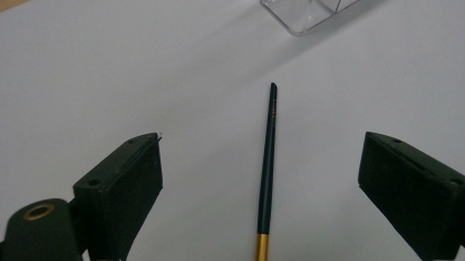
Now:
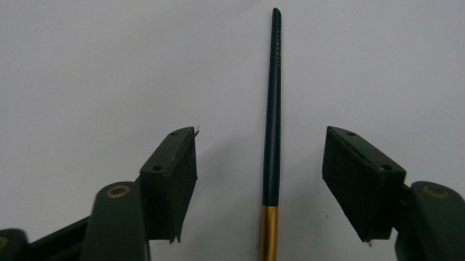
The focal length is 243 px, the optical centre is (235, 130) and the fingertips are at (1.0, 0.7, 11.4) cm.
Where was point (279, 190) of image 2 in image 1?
[271, 218]
